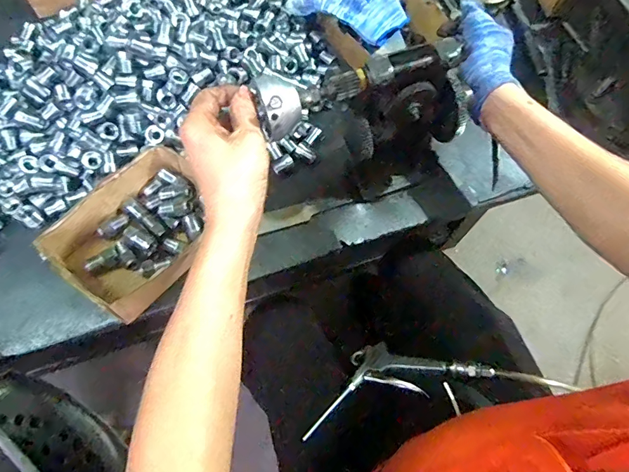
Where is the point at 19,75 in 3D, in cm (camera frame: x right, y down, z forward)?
(-36.1, -19.6, 51.3)

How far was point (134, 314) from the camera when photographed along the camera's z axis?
0.420m

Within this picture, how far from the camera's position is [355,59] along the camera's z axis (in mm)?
562

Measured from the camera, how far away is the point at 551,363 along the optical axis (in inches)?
42.34

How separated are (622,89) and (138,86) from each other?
594mm

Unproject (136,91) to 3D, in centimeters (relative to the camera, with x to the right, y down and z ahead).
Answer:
(-20.4, -16.5, 47.8)

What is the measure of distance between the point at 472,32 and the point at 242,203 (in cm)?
32.0

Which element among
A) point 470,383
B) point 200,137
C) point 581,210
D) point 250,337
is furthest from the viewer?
point 250,337

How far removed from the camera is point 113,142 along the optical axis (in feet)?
1.576

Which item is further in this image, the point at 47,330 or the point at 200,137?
the point at 47,330

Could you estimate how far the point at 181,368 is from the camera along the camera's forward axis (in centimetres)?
27.0

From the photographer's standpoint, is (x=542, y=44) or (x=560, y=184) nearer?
(x=560, y=184)

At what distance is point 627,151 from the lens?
0.564 m

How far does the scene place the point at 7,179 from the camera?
47.4cm

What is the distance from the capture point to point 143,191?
0.481 metres

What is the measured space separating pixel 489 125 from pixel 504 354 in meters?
0.300

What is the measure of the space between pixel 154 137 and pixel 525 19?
0.562 m

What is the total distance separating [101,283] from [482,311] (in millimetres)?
486

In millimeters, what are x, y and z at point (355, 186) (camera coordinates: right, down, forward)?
(50, -60, 513)

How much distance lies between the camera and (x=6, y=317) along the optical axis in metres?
0.443

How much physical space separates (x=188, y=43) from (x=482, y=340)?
20.74 inches

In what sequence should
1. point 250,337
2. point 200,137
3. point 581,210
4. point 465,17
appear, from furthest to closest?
point 250,337 → point 465,17 → point 581,210 → point 200,137
